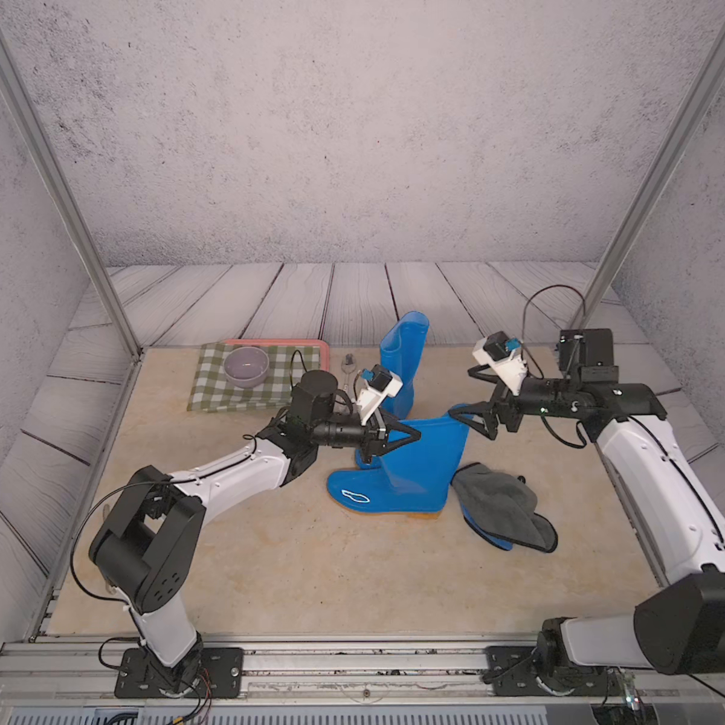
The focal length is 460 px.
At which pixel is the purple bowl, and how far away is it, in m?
(243, 367), 1.142 m
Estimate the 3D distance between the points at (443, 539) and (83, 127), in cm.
104.0
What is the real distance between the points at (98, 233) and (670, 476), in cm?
110.2
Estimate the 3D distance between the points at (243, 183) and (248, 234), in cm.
11.7
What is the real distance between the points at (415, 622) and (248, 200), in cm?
88.2
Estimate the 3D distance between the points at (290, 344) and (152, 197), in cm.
48.0
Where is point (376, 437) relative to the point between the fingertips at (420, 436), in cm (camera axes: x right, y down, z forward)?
-7.9, -0.5, -5.6
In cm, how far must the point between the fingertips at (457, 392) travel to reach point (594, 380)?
20.8
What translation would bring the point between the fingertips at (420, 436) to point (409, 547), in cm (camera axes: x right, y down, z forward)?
0.7, 23.0, 12.7
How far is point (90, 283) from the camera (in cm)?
106.7
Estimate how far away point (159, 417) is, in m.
1.09
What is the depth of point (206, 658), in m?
0.75
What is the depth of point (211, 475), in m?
0.54
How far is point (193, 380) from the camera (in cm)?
115.8
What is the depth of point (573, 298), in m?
1.16
